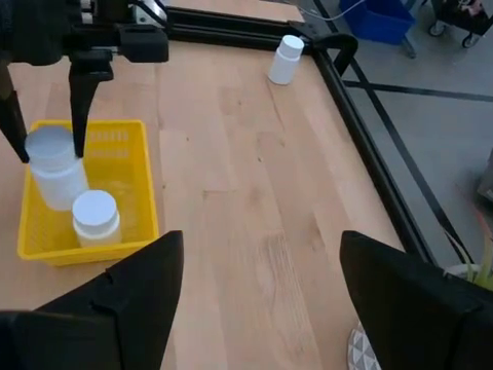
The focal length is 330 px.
- On which side of the white cap at (49, 140), right or left as the camera sees it, should a brace go so it doesn't tip when the gripper pulls it sideways?
[A] right
[B] left
- A
- Is there more horizontal room between the bottle at (54, 163) and the right edge of the photo than between it and the left edge?
[A] no
[B] yes
- B
